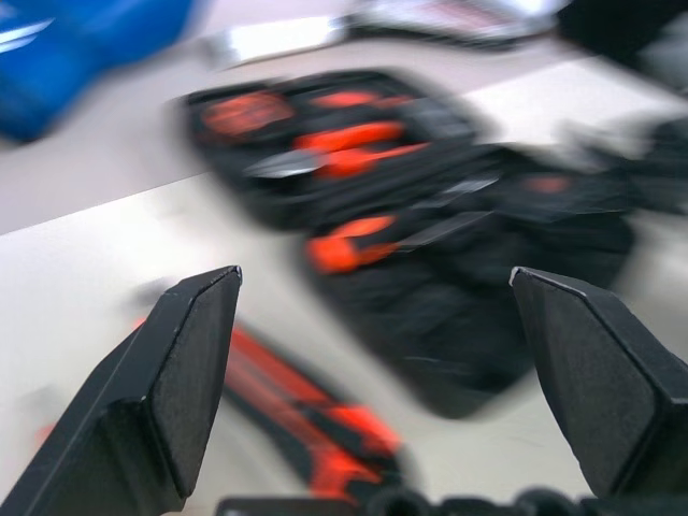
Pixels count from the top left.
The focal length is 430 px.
Operator: Estimate how far the point at (196, 370) lies from the point at (256, 262) in the physical scene.
a. 6 in
b. 12 in
Robot: a
Operator: Estimate, in the real 3D scene, the distance from the point at (598, 458) to the point at (466, 242).
a. 7 in
b. 14 in
Robot: a
Operator: Compute the depth of the point at (177, 430) in camera coordinates.
a. 3 in
b. 4 in
Robot: a
Operator: Which is further off, the point at (256, 262) or the point at (283, 473)?
a. the point at (283, 473)
b. the point at (256, 262)
Robot: b
